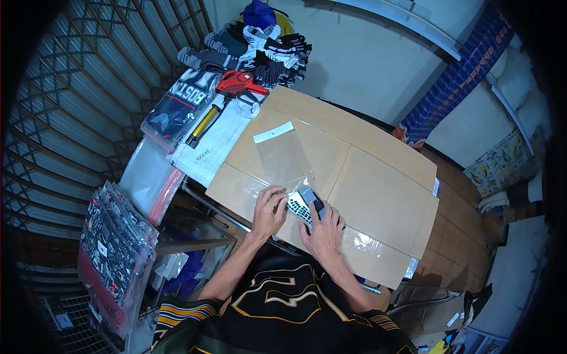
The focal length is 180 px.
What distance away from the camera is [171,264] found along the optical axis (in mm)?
607

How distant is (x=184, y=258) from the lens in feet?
2.258

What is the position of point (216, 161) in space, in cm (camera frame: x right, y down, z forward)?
(-22.2, -7.2, 60.9)

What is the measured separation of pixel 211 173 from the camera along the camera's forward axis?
59.3 cm

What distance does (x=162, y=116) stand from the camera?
0.628m

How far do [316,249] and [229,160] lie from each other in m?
0.395

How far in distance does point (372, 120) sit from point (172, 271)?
2.071m

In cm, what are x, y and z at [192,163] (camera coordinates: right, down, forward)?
(-32.1, -6.6, 60.5)

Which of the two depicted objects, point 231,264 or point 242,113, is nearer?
point 231,264

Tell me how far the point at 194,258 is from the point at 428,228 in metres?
1.132

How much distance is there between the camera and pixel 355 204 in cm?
53.7

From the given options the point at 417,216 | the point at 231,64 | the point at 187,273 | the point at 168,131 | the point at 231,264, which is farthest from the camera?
the point at 187,273

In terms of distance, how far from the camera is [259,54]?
676 millimetres

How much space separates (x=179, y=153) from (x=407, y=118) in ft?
5.420

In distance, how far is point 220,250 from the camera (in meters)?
1.326

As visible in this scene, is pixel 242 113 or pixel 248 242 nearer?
pixel 248 242

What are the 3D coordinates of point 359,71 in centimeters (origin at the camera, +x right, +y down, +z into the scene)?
(71.1, -98.2, 129.1)

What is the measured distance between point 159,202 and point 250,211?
1.395 ft

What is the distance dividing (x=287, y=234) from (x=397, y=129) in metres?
1.490

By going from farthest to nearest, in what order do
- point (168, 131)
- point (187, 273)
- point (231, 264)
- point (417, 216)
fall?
1. point (187, 273)
2. point (168, 131)
3. point (417, 216)
4. point (231, 264)

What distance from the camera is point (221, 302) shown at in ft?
1.206

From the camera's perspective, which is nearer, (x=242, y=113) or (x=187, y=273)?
(x=242, y=113)

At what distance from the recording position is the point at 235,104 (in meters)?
0.656
